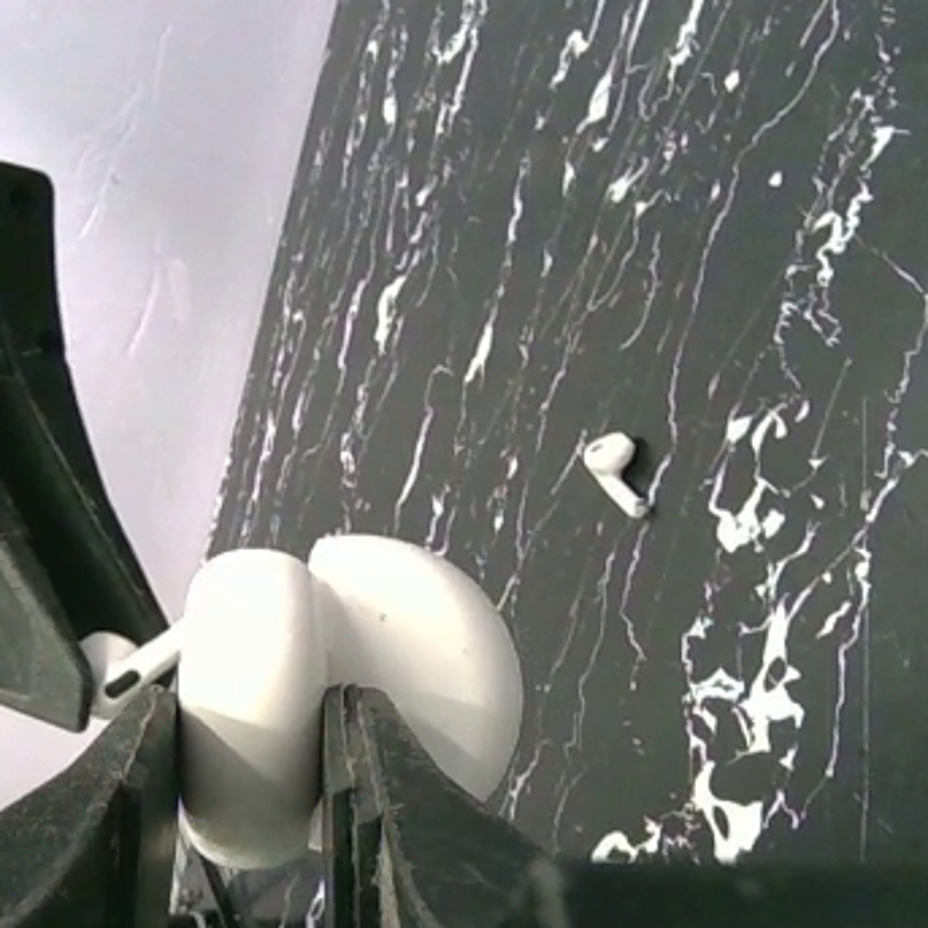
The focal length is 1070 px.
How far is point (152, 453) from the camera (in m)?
0.847
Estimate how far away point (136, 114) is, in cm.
76.7
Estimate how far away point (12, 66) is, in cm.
73.5
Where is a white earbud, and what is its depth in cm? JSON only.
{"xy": [612, 453], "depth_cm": 34.9}
